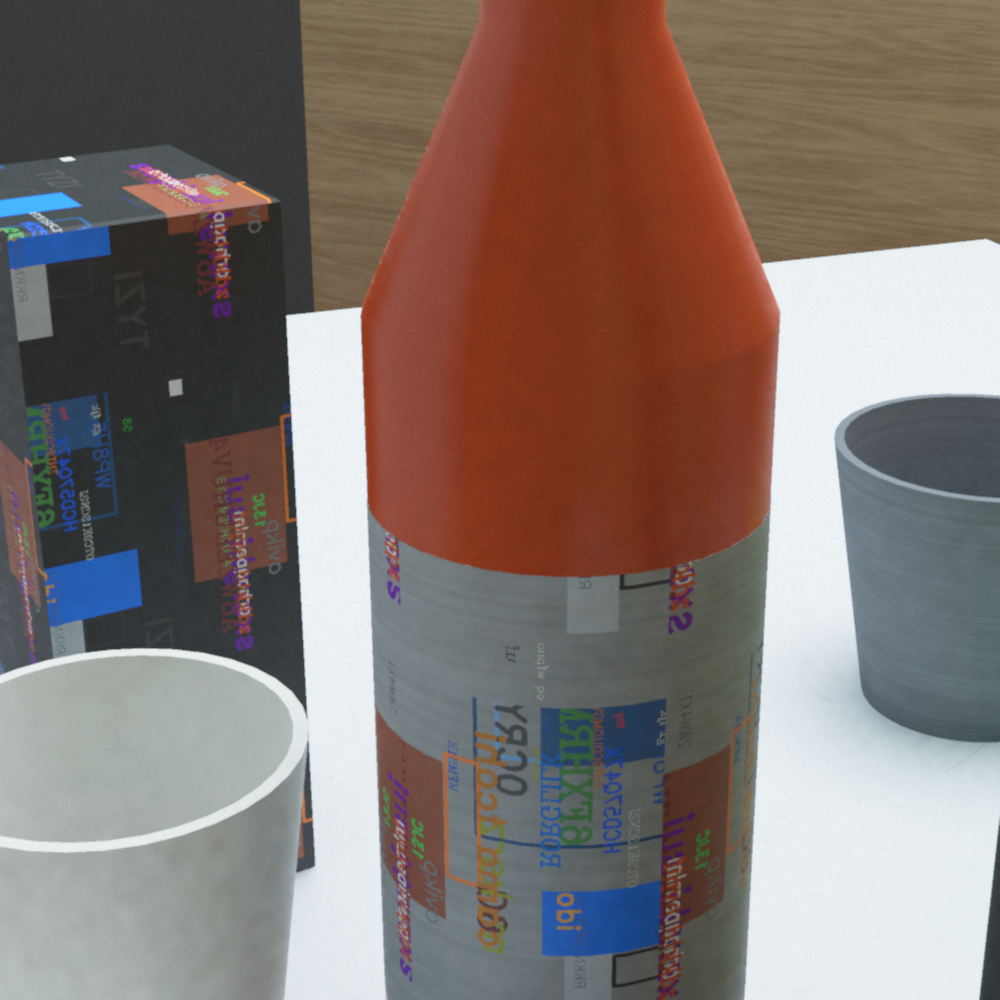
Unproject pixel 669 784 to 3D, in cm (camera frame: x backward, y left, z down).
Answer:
(-34.3, -3.1, 5.2)

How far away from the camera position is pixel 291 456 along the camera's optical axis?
1.514ft

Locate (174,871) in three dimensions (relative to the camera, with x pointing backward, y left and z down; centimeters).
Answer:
(-35.2, 6.1, 6.9)

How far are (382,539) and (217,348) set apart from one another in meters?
0.117

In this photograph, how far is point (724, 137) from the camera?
2897 mm

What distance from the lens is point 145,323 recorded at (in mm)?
430

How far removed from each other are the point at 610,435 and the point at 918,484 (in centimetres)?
31.7

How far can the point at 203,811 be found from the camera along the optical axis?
42.2cm

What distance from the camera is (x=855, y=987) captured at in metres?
0.460

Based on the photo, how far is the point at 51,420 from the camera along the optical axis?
427 millimetres

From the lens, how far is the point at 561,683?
330 mm

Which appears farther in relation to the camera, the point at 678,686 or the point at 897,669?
the point at 897,669

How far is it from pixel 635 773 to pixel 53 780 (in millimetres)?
146

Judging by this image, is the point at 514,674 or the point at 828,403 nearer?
the point at 514,674

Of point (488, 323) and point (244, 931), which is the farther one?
point (244, 931)

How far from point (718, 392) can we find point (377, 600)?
0.078 meters

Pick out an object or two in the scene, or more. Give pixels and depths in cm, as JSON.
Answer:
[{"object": "box", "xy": [147, 419], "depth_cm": 43.9}]

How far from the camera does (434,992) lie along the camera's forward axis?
368 millimetres
